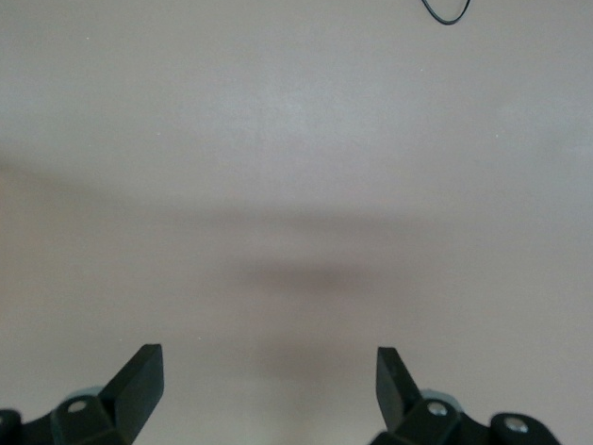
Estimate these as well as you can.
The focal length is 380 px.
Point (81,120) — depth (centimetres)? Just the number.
54.4
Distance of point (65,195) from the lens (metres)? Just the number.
0.565
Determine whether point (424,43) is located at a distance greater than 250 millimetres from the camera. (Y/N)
Y
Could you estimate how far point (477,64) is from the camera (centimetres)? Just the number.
52.7
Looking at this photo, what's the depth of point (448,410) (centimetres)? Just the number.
9.8
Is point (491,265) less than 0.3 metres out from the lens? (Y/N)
N
